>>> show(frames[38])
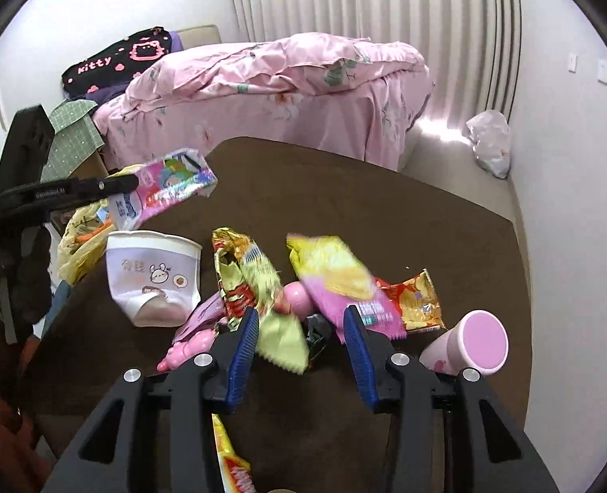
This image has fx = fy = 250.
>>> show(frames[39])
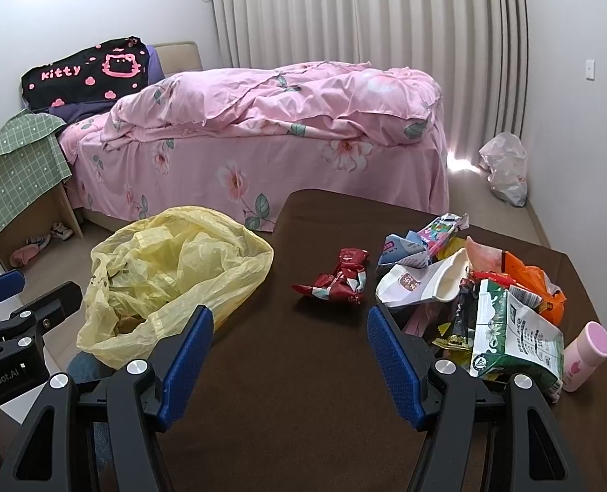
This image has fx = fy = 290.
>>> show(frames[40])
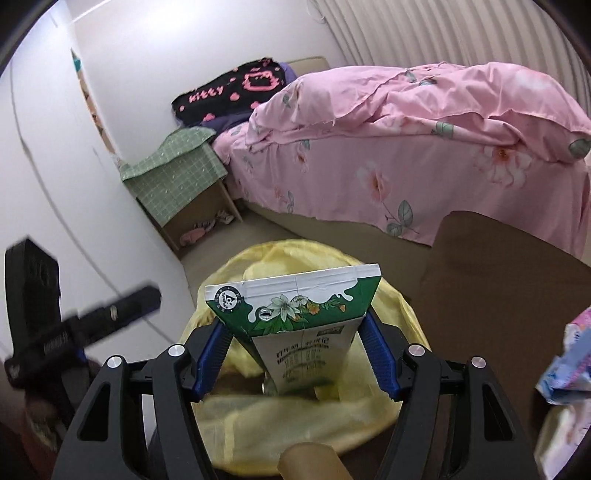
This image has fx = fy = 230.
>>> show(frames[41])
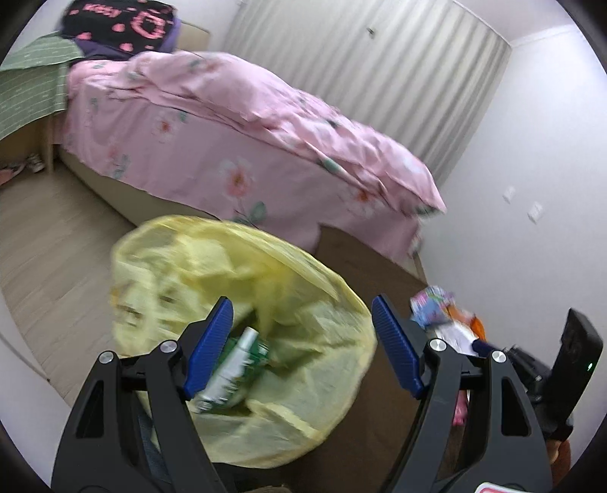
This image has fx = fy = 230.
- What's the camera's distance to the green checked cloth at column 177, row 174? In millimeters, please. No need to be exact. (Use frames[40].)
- About 1299 mm.
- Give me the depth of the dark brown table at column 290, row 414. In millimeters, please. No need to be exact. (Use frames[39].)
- 201 mm from the camera.
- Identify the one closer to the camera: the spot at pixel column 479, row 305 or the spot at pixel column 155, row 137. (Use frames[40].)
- The spot at pixel column 479, row 305.
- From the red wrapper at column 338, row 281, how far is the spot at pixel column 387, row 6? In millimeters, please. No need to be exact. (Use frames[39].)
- roughly 2355 mm
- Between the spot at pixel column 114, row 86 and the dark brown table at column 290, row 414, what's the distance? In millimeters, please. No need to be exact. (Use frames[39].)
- Somewhere around 2137 mm.
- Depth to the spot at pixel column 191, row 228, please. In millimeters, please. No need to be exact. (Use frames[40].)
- The camera is 1785 mm from the spot at pixel column 191, row 228.
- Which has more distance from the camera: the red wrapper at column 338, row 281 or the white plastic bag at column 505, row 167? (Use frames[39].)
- The farther one is the white plastic bag.
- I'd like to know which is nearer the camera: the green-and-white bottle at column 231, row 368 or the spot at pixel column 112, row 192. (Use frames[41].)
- The green-and-white bottle at column 231, row 368 is nearer.
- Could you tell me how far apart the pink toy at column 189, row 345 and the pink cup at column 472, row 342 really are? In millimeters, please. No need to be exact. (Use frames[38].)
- 204 mm
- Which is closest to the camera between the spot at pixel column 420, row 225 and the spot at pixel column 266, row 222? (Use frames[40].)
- Going with the spot at pixel column 420, row 225.
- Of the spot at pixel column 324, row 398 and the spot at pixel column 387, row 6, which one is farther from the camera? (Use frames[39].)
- It would be the spot at pixel column 387, row 6.
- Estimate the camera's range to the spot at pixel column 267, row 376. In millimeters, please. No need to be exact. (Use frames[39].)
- 227 mm or so.
